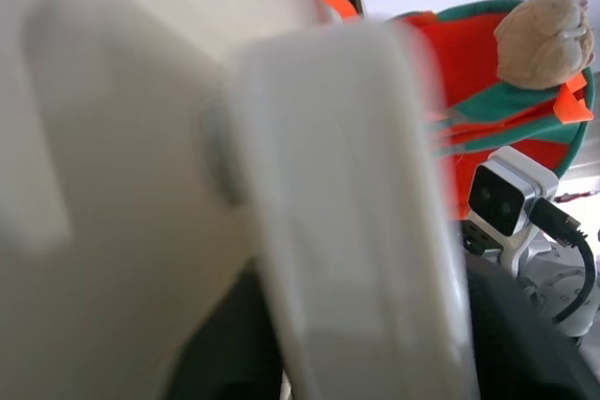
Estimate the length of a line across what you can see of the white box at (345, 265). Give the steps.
Real span ≈ 3.0 cm
Edge pixels: (263, 282), (457, 244)
Span in the image = sqrt((457 - 263)^2 + (282 - 244)^2) = 198 px
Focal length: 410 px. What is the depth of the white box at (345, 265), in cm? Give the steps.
Depth = focal length * real span / span in the image = 410 * 3.0 / 198 = 6.2 cm
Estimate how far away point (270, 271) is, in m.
0.06
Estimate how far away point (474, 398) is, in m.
0.06
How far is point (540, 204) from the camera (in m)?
0.24
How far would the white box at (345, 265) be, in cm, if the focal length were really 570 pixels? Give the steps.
Depth = focal length * real span / span in the image = 570 * 3.0 / 198 = 8.6 cm
